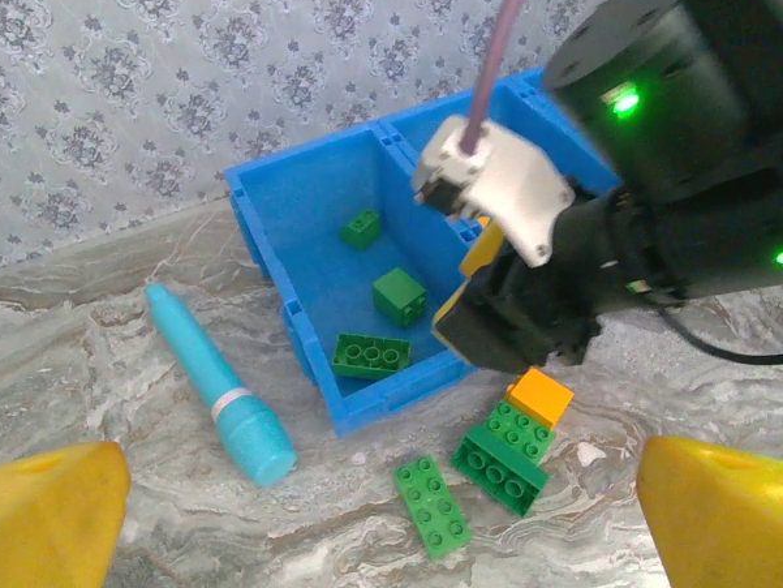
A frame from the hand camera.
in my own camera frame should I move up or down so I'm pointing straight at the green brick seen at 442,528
down
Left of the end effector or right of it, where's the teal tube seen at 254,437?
left
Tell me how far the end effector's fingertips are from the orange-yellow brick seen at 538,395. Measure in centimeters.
~33.3 centimetres
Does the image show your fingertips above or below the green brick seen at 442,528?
above
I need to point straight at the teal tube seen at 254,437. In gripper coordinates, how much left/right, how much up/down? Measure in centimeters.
left: 9.0 centimetres; down: 19.5 centimetres
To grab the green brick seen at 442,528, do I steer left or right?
right
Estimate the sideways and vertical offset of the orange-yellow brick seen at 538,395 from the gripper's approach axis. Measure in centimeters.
right: 12.4 centimetres; down: 18.2 centimetres
